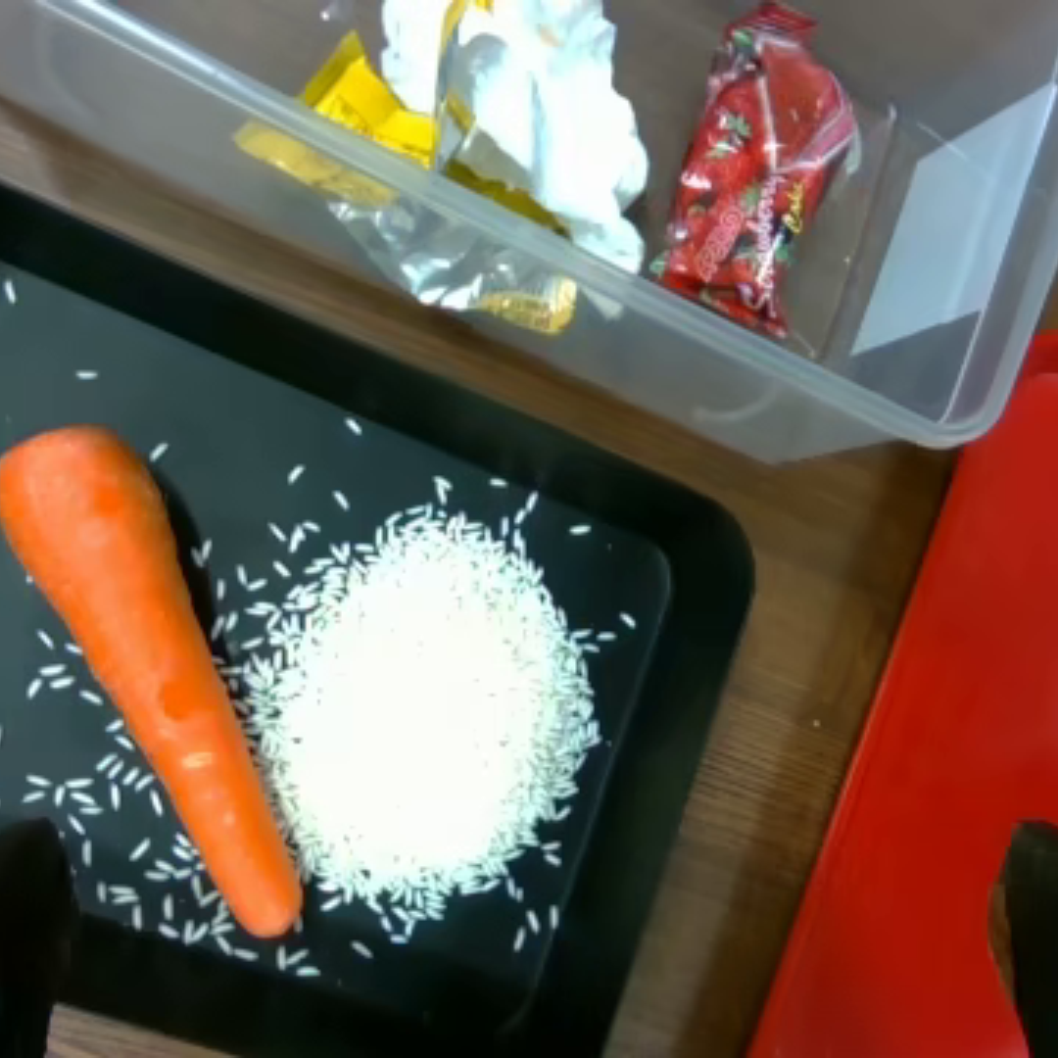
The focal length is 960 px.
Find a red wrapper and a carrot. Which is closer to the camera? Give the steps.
Red wrapper: at (771, 142), depth ≈ 32.2 cm
Carrot: at (74, 486), depth ≈ 24.4 cm
Depths: 24.4 < 32.2
Closer: carrot
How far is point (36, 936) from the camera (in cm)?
8.9
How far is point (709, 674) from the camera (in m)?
0.295
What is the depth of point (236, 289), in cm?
27.0
